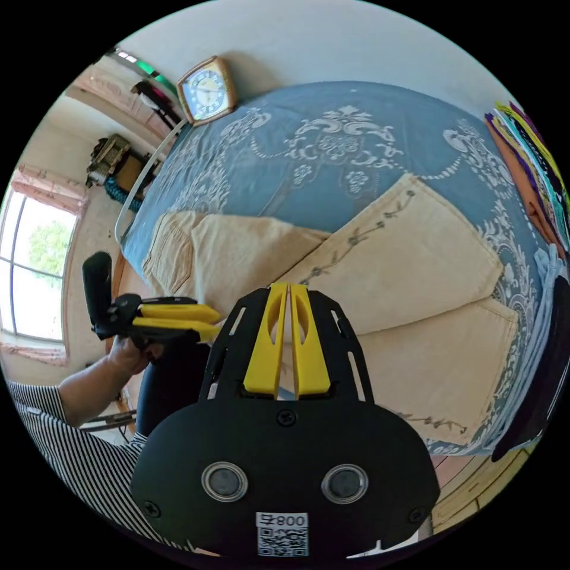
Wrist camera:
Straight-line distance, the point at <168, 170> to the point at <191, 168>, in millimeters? 308 mm
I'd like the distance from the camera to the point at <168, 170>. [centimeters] 61.5 cm
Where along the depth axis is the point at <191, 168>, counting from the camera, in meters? 0.503 m
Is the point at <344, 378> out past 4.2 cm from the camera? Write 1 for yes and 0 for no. 1
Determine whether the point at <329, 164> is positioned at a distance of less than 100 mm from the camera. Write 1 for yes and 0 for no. 0
